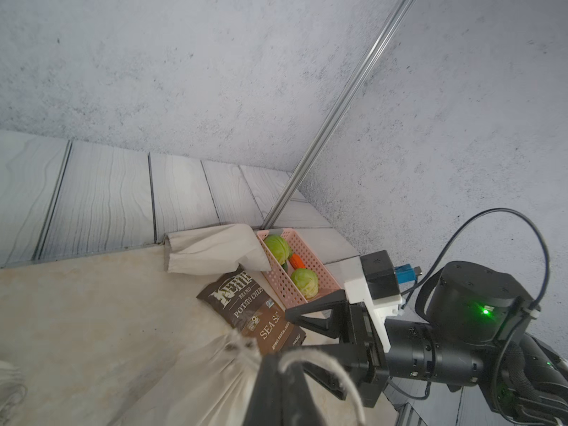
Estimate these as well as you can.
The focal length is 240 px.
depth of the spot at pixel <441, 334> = 24 cm
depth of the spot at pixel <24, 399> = 29 cm
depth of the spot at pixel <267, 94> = 61 cm
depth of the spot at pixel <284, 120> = 71 cm
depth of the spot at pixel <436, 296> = 23 cm
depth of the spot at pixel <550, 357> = 23 cm
